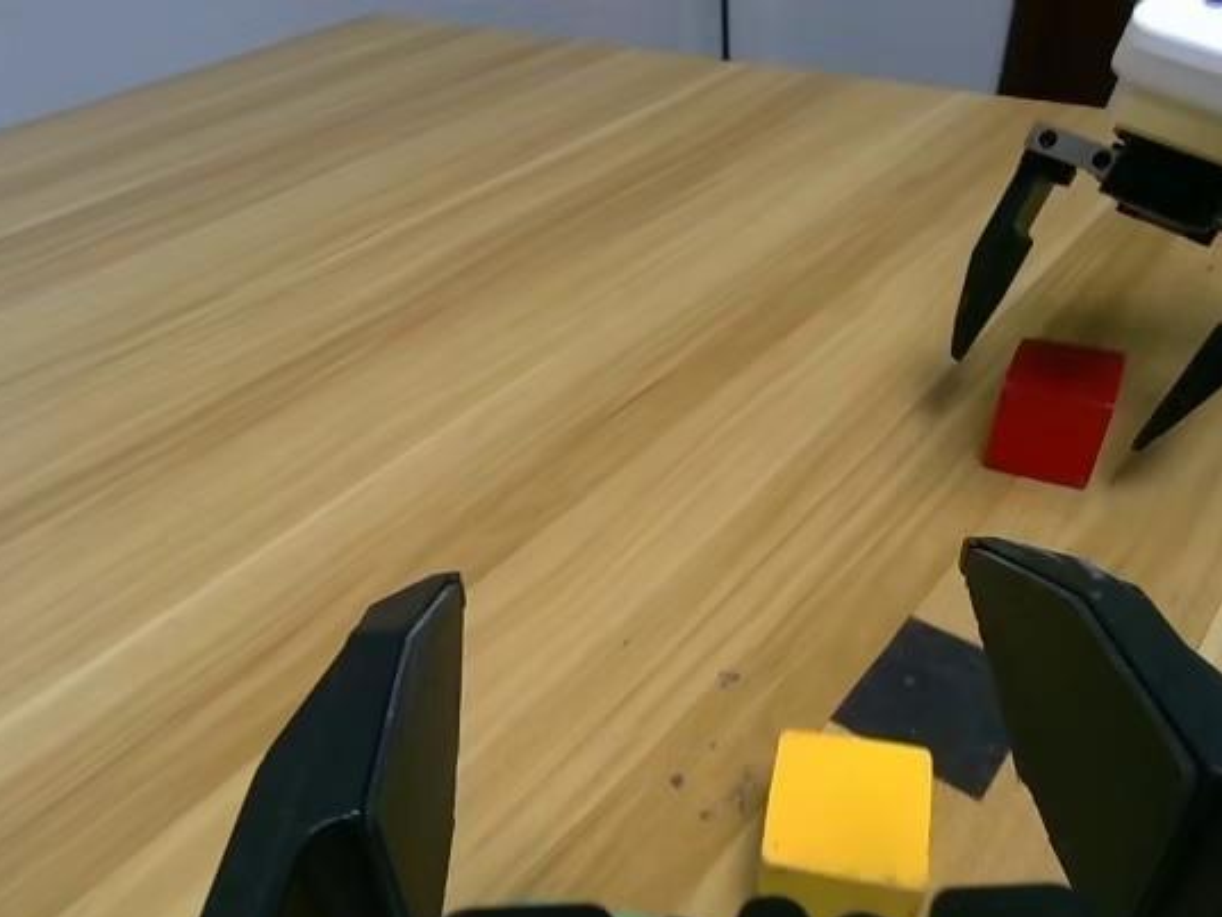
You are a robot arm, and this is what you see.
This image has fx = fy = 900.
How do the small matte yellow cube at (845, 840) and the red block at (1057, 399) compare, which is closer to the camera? The small matte yellow cube
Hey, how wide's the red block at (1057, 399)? Roughly 3.7 cm
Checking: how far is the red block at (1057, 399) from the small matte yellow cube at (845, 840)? Roughly 20.2 cm
